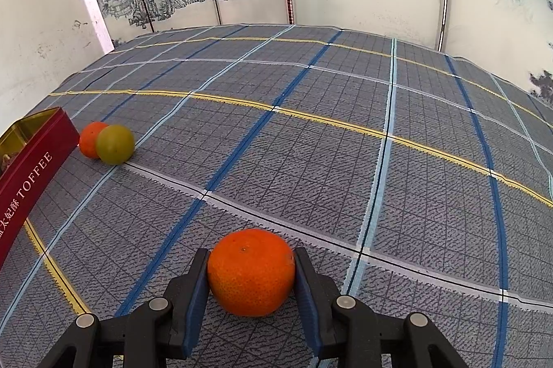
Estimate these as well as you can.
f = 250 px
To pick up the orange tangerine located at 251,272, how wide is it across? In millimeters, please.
Around 36 millimeters across.
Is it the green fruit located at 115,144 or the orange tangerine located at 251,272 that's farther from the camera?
The green fruit, it's more distant.
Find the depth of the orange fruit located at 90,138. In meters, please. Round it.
I'd say 0.20 meters.
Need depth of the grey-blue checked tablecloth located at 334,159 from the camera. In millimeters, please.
I'd estimate 173 millimeters.
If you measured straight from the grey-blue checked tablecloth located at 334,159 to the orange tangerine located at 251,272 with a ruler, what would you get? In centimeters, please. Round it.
~11 centimeters
